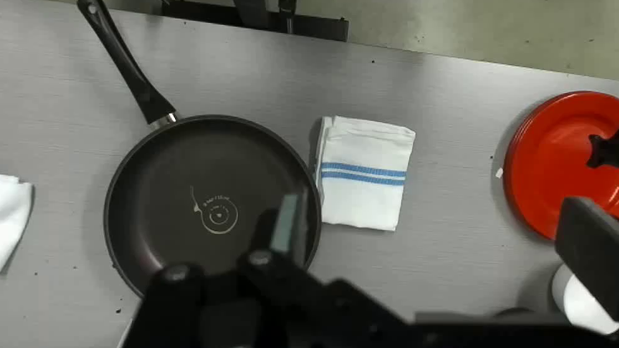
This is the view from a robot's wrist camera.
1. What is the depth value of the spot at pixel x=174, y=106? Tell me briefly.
Roughly 712 mm.
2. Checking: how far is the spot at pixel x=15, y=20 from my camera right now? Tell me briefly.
It's roughly 697 mm from the lens.
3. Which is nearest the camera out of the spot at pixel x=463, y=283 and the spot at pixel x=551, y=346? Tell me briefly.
The spot at pixel x=551, y=346 is closer to the camera.
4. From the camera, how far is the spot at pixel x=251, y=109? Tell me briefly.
Close to 718 mm.
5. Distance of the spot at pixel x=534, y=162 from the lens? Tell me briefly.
Roughly 725 mm.
